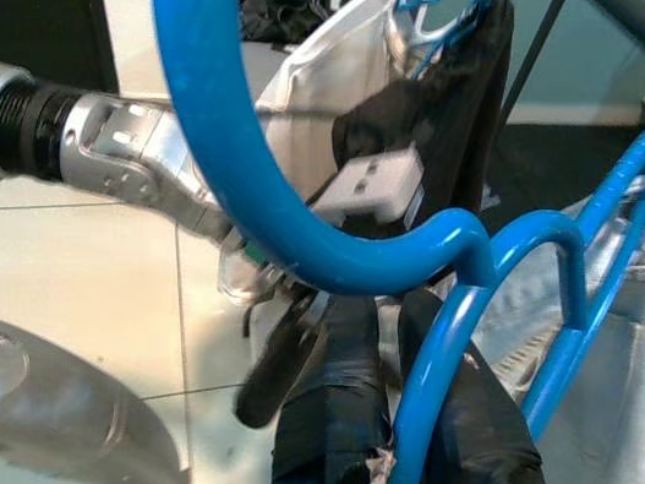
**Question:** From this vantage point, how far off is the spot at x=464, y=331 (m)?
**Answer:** around 0.071 m

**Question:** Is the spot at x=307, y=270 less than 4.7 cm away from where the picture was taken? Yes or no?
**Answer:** no

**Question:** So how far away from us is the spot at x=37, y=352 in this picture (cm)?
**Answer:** around 37.0 cm

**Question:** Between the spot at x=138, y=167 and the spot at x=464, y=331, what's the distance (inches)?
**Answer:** around 9.8 in

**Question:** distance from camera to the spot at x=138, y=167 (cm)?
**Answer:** around 28.1 cm

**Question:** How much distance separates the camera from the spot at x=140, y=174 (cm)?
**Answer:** around 28.2 cm

